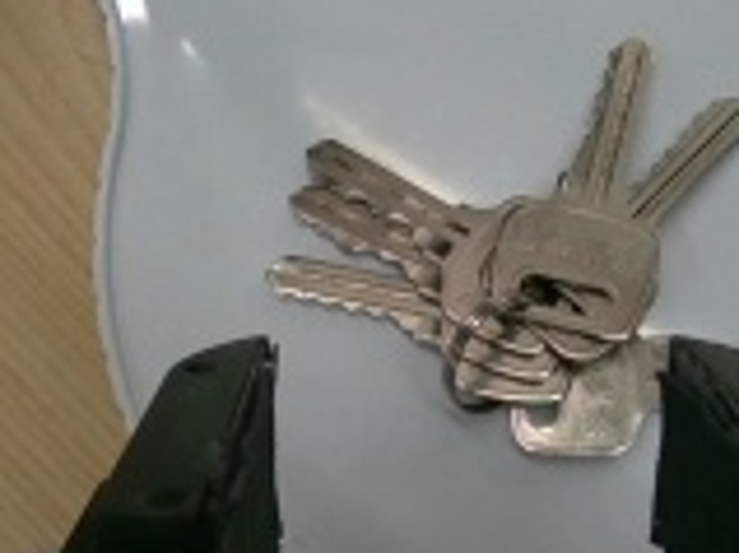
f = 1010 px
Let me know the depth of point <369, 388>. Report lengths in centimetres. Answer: 16.2
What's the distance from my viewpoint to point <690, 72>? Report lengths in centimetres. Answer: 16.7
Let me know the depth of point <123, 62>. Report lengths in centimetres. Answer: 18.0
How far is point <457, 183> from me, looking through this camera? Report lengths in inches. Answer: 6.7
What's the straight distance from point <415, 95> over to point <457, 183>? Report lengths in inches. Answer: 0.7
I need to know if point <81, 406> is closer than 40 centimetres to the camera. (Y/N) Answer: Y
